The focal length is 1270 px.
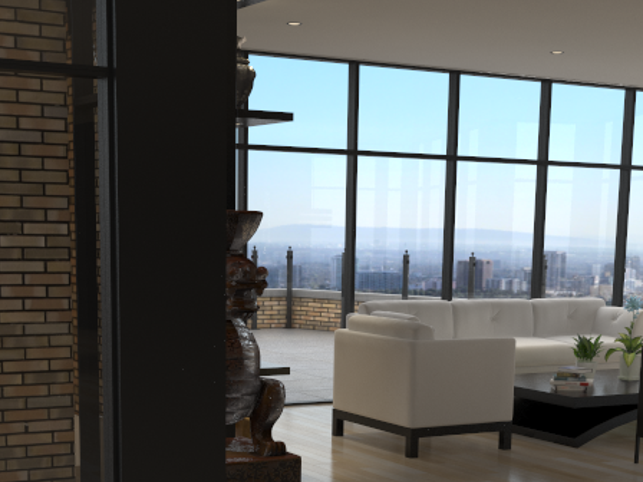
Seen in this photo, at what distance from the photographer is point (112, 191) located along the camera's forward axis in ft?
17.5

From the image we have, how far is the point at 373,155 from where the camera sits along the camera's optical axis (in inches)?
418

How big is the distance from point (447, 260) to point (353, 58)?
1899 millimetres

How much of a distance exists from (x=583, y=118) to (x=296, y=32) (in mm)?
3694

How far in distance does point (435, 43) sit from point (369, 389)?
266 centimetres

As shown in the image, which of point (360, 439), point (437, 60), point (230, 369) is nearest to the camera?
point (230, 369)

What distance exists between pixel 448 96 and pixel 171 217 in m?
5.98

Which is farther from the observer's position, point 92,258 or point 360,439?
point 360,439

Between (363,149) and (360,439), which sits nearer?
(360,439)

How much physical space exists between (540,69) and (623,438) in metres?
3.41

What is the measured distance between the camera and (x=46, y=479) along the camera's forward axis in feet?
17.2

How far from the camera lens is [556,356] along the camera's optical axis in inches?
411

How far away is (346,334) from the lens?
8.63 m

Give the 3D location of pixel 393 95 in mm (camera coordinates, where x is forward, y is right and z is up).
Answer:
(10765, 594, 1163)

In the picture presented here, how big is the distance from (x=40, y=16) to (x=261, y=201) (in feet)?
16.5

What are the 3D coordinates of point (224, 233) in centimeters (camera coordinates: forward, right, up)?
(552, -41, 3)

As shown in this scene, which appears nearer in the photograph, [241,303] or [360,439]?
[241,303]

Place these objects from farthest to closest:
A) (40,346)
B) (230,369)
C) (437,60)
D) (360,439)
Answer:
1. (437,60)
2. (360,439)
3. (230,369)
4. (40,346)

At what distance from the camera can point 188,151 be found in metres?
5.43

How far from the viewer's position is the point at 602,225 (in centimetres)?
1192

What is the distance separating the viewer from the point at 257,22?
28.5 ft

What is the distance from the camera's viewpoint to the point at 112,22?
5.30 m

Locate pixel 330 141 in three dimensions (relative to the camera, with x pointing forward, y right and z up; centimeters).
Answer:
(1048, 8, 78)
